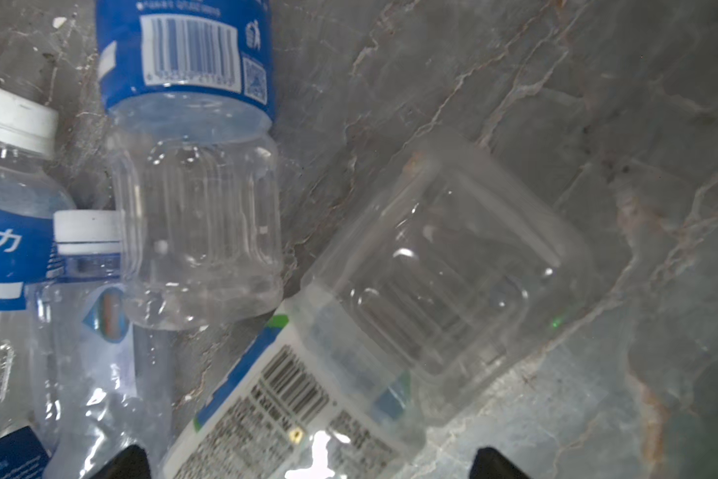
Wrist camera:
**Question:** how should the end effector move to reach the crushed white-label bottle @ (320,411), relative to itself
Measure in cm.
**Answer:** 0.4 cm right, 0.9 cm up and 0.9 cm forward in the gripper frame.

